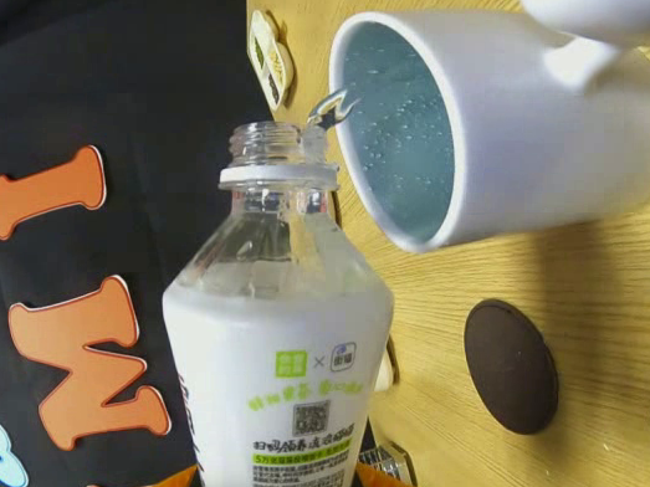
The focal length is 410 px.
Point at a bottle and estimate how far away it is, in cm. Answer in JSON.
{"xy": [280, 298], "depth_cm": 8.3}
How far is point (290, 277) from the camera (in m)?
0.087
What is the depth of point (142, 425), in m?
0.736
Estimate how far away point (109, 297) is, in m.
0.725
